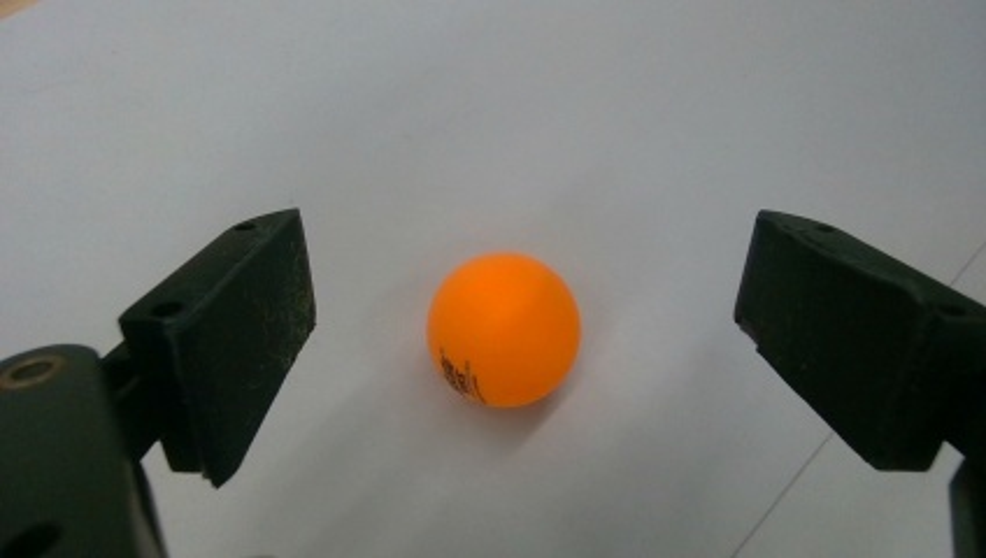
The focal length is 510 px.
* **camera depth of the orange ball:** 11.6 centimetres
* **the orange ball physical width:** 3.7 centimetres
